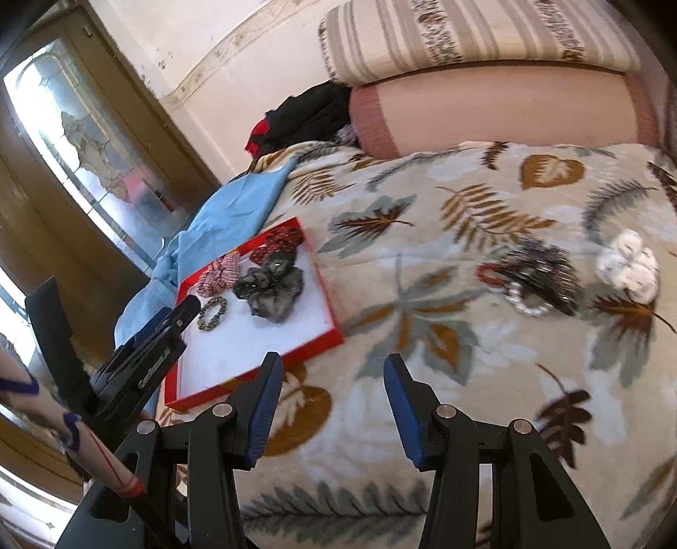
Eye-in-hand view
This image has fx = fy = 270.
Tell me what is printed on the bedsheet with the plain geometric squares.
It has leaves, not squares.
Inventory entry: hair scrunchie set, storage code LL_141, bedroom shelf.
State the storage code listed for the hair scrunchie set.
The storage code for the hair scrunchie set is LL_141.
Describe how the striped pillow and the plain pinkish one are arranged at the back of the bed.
They are stacked, with the striped one lying on top of the plain one.
Give me the range from the camera to the tray located at (x=333, y=321). [millimetres]
270 mm.
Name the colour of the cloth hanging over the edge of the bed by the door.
The cloth is light blue.
